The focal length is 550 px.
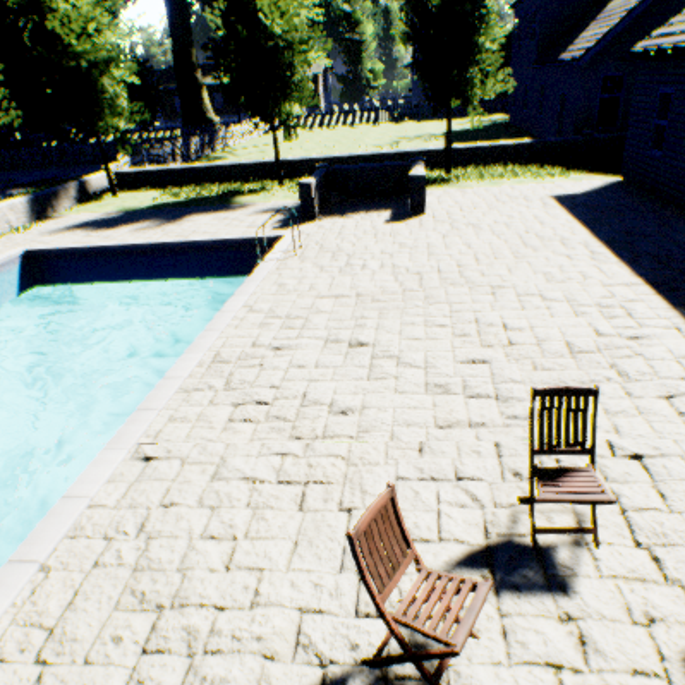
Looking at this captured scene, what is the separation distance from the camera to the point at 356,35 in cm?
7605

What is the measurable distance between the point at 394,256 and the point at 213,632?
9628 millimetres

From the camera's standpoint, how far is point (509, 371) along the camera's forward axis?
6976 millimetres

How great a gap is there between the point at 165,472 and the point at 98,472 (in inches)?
27.1

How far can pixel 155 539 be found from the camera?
15.4 feet

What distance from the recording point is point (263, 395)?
6965 mm

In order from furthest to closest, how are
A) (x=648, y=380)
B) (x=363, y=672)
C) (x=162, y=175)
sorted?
(x=162, y=175), (x=648, y=380), (x=363, y=672)

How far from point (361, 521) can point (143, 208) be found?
2003cm

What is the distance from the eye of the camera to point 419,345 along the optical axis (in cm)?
793

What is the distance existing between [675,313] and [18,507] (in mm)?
10395

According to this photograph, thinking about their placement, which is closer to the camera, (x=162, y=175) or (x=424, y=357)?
(x=424, y=357)

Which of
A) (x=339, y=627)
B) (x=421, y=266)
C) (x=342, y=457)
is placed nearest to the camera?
(x=339, y=627)

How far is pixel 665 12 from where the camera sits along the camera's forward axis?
22388mm

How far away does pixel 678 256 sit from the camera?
34.9 feet

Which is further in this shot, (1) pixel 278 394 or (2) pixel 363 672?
(1) pixel 278 394

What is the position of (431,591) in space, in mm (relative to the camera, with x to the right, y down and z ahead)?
(608, 1703, 3543)

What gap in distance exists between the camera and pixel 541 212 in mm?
15017

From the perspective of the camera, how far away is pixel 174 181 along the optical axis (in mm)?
25170

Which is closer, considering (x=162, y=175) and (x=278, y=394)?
(x=278, y=394)

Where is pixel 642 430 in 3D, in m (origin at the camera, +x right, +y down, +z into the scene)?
(3.12, 0.92, 5.54)

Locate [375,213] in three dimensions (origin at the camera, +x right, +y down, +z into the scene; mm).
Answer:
(966, -3640, 16613)

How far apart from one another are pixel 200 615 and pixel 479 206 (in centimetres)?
1456

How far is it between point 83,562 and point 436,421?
12.2 ft
